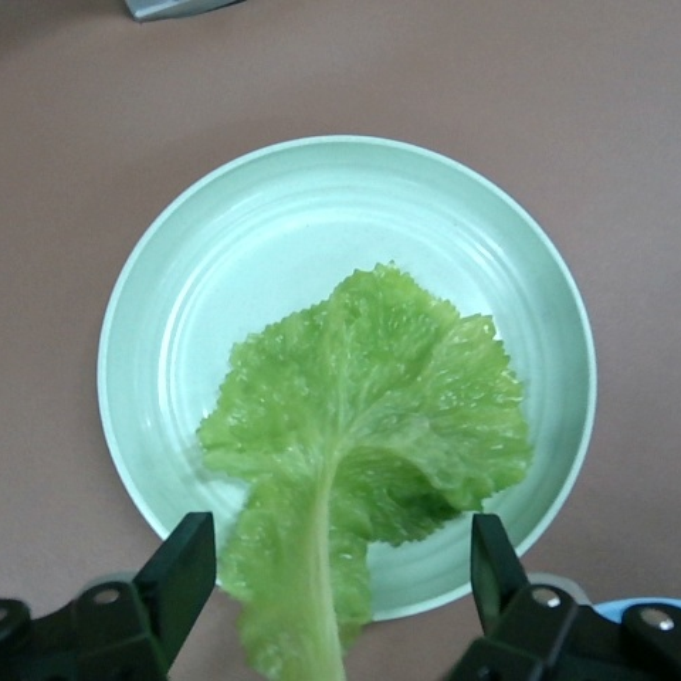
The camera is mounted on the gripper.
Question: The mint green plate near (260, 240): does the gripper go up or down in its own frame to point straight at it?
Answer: up

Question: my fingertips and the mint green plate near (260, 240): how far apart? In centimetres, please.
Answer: 14.2

